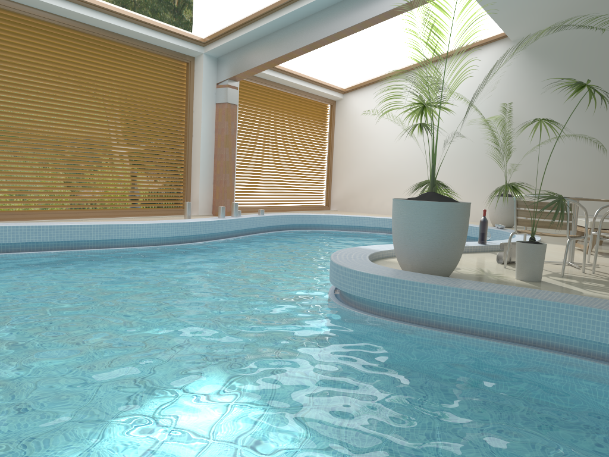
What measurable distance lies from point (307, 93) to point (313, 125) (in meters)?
1.08

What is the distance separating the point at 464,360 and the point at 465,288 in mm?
629

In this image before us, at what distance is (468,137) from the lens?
12.5 meters

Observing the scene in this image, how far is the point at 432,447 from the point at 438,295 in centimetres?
176

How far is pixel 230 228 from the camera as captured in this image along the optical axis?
29.0 feet

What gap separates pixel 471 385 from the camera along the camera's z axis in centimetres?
273

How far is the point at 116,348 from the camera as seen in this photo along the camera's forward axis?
3046 mm

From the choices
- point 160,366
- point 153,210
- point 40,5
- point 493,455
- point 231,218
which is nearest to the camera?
point 493,455

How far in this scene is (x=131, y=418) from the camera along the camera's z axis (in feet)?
7.16

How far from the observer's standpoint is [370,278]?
13.3 feet

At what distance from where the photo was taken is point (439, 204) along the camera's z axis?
423 cm

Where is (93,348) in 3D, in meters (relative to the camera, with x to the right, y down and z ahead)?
(-1.21, 0.69, 3.03)

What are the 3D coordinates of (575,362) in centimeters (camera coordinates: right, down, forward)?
(165, 81, 320)

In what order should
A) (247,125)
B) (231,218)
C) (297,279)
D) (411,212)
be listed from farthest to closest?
(247,125) → (231,218) → (297,279) → (411,212)

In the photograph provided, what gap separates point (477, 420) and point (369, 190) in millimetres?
11909

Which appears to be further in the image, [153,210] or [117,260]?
[153,210]

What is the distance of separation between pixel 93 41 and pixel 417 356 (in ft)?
25.3

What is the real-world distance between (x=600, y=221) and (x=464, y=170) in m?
7.76

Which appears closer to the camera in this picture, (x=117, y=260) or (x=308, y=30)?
(x=117, y=260)

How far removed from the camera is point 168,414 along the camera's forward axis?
2235 mm

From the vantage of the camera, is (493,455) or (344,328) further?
(344,328)

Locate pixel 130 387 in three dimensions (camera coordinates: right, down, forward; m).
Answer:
(-0.83, 0.75, 2.50)

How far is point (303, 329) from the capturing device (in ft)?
11.8
